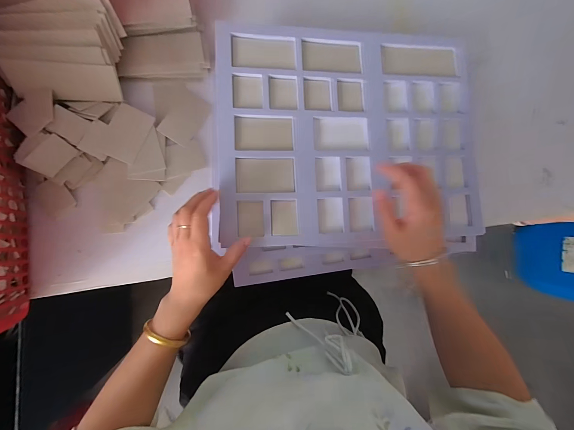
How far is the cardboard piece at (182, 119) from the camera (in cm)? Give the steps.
Edge pixels: (182, 86), (182, 146)
Actual span ≈ 10.4 cm
Span in pixels = 146 − 86 = 60 px
Focal length ≈ 260 px
Depth = focal length × actual span ÷ span in pixels = 260 × 10.4 ÷ 60 = 45.1 cm
